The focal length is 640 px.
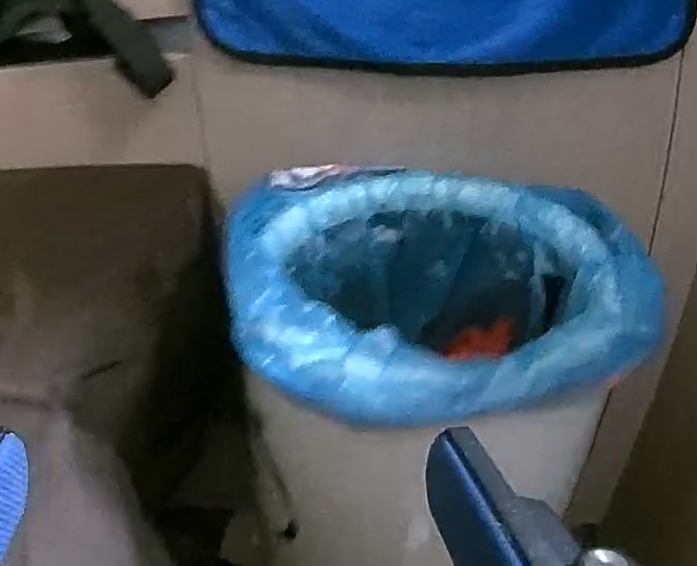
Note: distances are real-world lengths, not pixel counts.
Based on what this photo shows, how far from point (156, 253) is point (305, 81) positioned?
0.162 metres

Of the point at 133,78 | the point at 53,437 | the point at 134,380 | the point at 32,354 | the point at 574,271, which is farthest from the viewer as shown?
the point at 133,78

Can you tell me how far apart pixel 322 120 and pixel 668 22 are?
26.3 cm

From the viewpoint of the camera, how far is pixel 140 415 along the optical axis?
1.109 feet

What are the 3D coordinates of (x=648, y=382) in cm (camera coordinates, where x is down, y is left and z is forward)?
(9.1, -28.4, 55.0)

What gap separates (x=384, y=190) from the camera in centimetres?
44.4

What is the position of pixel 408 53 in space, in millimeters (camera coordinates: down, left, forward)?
(-151, -44, 409)

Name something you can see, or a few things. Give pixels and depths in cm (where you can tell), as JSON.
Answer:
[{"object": "blue liner", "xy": [448, 288], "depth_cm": 46.9}, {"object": "white trash bin", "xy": [418, 520]}]

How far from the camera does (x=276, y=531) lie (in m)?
0.399

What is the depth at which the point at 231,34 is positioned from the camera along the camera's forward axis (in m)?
0.418

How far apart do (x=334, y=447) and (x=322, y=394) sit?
3.7 cm

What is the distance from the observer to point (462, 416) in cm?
27.0

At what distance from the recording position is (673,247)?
0.477 m

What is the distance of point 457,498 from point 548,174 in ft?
1.310

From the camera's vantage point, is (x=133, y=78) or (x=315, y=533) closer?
(x=315, y=533)

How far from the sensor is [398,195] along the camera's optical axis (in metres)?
0.445

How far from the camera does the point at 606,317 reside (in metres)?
0.309

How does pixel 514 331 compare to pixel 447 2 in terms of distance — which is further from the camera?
pixel 514 331
